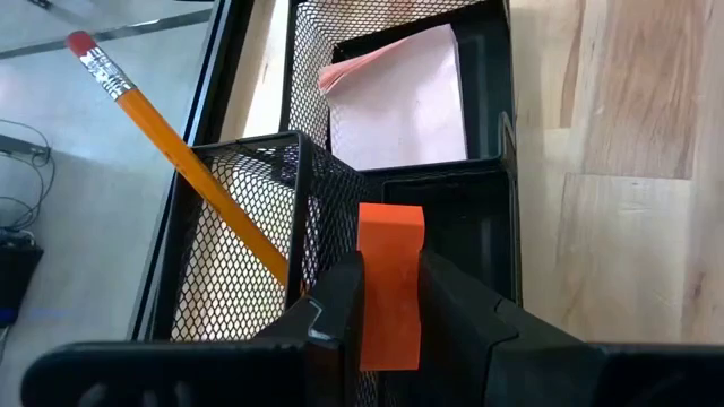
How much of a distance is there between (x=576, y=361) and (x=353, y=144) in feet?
0.59

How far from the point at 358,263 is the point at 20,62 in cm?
391.3

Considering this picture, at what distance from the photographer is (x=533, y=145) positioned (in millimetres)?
171

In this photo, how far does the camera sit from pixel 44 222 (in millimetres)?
2116

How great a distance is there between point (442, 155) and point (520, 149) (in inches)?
1.44

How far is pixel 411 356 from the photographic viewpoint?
0.10m

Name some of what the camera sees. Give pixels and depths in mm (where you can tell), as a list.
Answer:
- orange eraser block [389,282]: 99 mm
- pencil [181,158]

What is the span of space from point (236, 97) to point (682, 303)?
280mm

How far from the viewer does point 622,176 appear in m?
0.15

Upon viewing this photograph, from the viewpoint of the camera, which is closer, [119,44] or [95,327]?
[95,327]

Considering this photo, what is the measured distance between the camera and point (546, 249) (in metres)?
0.16

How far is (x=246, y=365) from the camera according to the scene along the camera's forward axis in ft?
0.11

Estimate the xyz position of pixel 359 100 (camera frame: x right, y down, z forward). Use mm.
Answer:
(-3, -62, 214)

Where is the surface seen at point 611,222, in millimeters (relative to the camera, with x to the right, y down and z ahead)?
(103, 6, 151)

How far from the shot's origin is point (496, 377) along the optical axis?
0.06m

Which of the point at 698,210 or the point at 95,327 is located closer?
the point at 698,210

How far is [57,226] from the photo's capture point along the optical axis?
6.712 feet

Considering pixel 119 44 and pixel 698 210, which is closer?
pixel 698 210
